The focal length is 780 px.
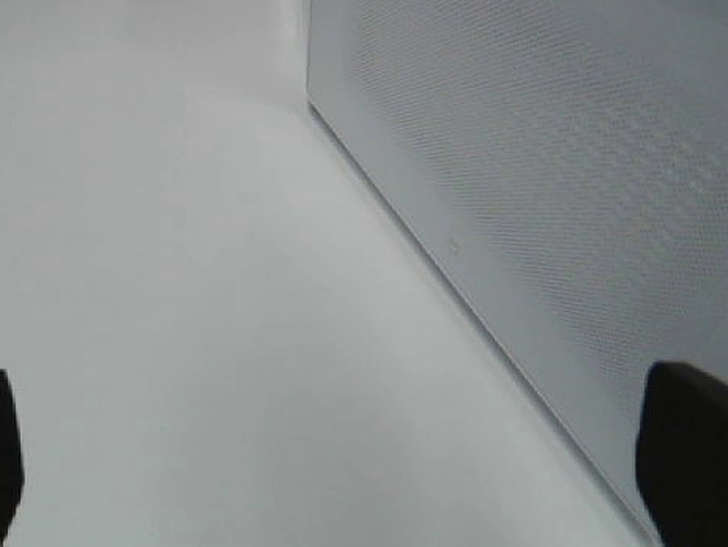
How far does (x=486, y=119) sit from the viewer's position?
36.1 cm

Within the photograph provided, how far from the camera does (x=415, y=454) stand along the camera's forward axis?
1.263ft

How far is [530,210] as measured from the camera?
35.7 cm

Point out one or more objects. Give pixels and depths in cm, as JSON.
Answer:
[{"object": "white perforated panel", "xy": [590, 161], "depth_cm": 31.2}]

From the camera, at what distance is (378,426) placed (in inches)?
15.47

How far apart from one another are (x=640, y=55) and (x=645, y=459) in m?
0.187

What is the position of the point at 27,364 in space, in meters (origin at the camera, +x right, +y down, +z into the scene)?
(-0.173, 0.047, 0.399)

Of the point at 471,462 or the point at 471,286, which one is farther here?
the point at 471,286

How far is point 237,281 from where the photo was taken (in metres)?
0.441

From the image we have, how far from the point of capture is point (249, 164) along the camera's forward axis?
19.62 inches

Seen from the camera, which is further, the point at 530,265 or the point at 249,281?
the point at 249,281

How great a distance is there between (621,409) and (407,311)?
127 mm

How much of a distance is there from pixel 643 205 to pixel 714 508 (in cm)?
20.7

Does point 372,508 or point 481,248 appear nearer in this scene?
point 372,508

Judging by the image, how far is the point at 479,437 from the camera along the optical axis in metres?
0.393

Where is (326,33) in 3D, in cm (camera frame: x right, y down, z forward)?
(-2.3, -14.8, 47.3)

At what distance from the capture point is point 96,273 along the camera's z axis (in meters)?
0.437

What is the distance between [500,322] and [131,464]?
0.198 metres
